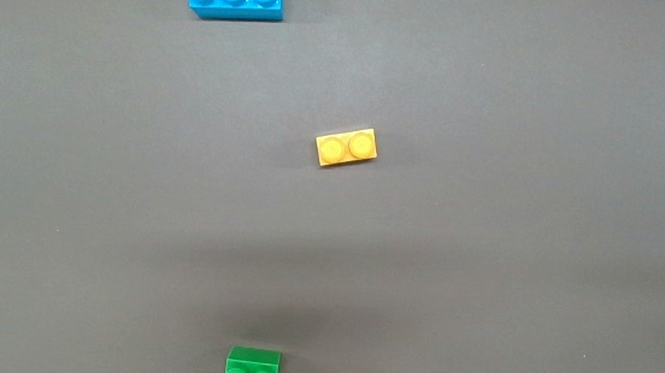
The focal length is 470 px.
Q: To pick up the yellow block at (347, 147), how wide is it across in centimetres?
A: 3.3 cm
Q: How long is the yellow block at (347, 147), measured along its longest visible side in centimetres?
A: 6.1 cm
Q: Compute the depth of the yellow block at (347, 147) in camera coordinates. Report lengths in centimetres.
A: 51.2 cm
